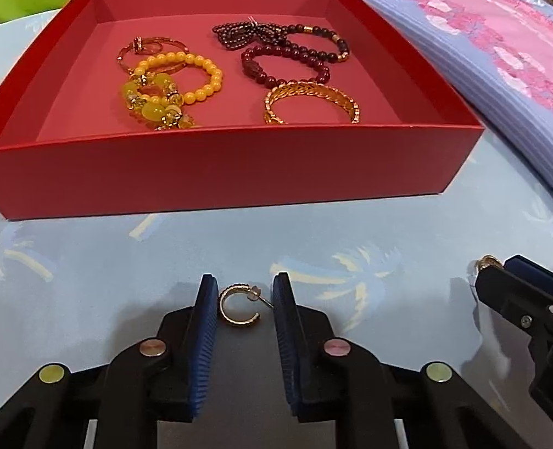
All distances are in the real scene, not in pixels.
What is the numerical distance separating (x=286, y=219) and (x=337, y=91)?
103mm

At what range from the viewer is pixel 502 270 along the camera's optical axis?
126mm

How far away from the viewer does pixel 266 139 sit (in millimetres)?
120

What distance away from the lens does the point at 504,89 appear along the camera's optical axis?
20.3 centimetres

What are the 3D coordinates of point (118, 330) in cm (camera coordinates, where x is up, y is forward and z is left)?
(-4.2, 11.6, 6.0)

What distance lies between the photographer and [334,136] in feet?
0.408

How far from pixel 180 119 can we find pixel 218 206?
2.16 inches

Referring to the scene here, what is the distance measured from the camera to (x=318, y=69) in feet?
0.755

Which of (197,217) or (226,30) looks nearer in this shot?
(197,217)

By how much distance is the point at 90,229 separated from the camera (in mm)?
137

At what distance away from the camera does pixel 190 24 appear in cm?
26.0

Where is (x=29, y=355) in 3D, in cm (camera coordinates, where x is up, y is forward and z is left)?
(-5.6, 10.2, 9.6)

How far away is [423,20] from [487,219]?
0.665 ft

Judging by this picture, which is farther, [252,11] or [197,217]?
[252,11]

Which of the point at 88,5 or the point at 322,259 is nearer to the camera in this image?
the point at 322,259

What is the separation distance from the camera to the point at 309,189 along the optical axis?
151 millimetres

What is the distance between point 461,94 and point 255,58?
17.8 cm
